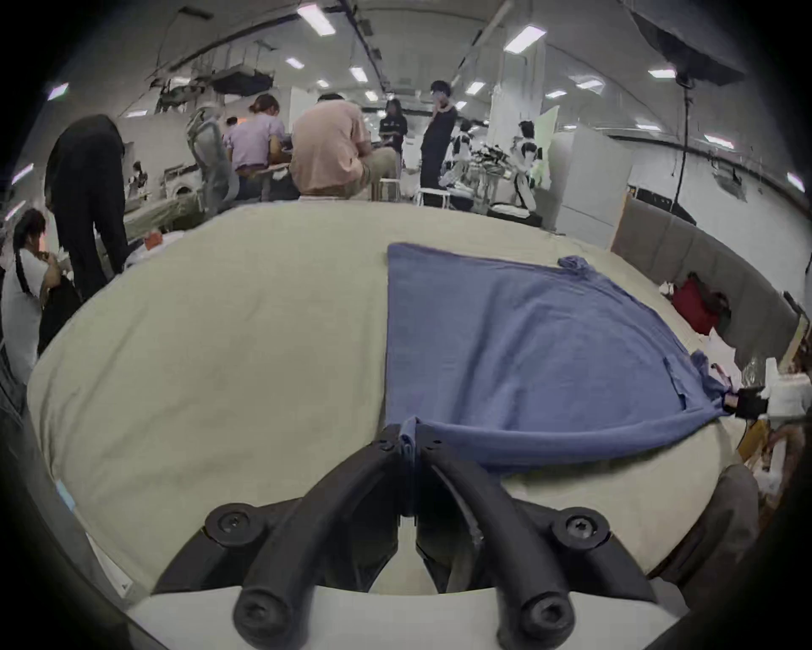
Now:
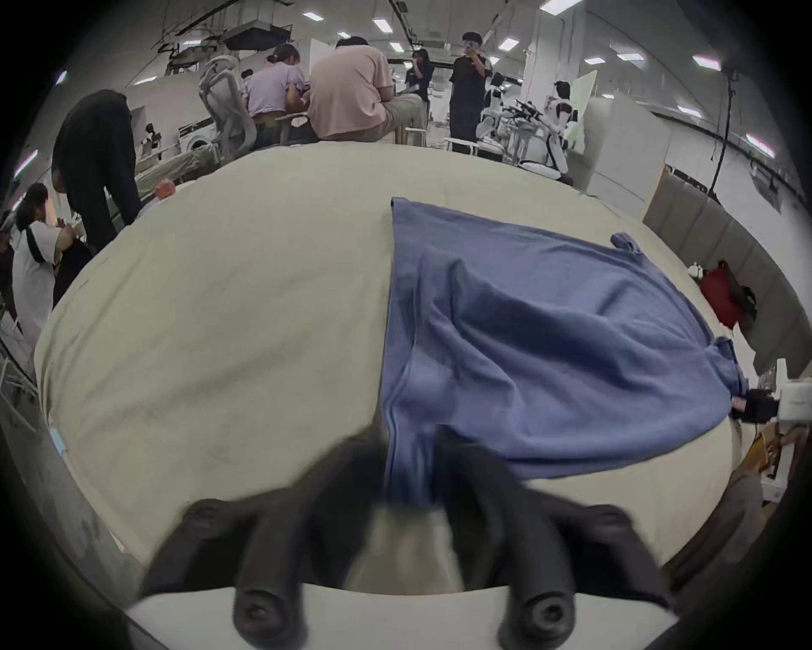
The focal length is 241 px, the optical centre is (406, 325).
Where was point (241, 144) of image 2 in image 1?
[225, 196]
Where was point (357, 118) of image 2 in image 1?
[336, 173]
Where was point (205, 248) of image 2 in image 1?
[202, 317]
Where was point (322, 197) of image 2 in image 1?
[310, 267]
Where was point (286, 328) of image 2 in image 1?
[297, 407]
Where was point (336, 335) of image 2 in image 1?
[342, 413]
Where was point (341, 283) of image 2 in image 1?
[340, 362]
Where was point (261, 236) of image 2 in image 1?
[258, 310]
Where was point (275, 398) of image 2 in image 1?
[297, 472]
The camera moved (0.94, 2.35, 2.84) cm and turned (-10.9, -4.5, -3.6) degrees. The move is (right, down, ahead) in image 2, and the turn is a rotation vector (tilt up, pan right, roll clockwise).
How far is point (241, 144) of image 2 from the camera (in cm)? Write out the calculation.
Same point in image 1: (225, 196)
Lens distortion: too large to triangulate
Depth ≈ 94.1 cm
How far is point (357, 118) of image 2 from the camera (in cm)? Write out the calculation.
Same point in image 1: (336, 173)
Lens distortion: too large to triangulate
Depth ≈ 88.9 cm
